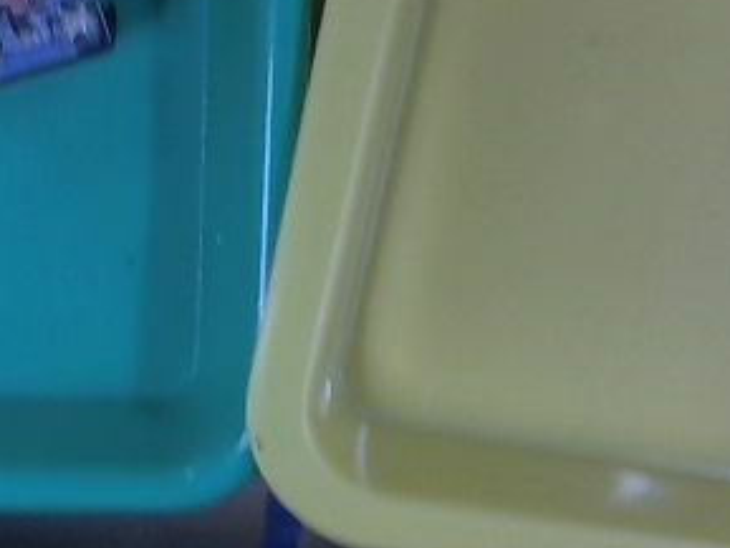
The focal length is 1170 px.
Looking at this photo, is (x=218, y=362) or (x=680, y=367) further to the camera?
(x=680, y=367)

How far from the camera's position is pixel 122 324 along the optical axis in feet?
0.910

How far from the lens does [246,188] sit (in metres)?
0.258

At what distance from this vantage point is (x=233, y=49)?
255mm

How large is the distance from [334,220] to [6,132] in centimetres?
7.9

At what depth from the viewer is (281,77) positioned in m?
0.248

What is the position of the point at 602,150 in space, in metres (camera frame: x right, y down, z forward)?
(0.055, -0.029, 0.285)

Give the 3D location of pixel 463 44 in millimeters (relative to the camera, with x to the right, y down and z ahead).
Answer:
(22, -52, 274)

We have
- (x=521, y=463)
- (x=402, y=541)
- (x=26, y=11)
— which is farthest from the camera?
(x=521, y=463)

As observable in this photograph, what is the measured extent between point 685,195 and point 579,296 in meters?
0.034

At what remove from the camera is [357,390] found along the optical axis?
28.7cm

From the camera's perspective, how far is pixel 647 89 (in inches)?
11.15

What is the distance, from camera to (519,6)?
0.274m

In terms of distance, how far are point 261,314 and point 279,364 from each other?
1.2 cm

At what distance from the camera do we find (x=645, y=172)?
0.945ft

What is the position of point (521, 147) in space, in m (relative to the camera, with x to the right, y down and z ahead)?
(0.036, -0.029, 0.282)

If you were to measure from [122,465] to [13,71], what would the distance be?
91mm

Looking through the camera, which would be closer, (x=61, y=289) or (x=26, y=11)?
(x=26, y=11)

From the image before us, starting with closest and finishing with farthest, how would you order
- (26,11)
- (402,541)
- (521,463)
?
(26,11)
(402,541)
(521,463)

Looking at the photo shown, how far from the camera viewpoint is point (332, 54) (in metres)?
0.244

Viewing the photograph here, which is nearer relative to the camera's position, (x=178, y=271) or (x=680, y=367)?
(x=178, y=271)

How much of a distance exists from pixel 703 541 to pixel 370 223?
10.9 cm
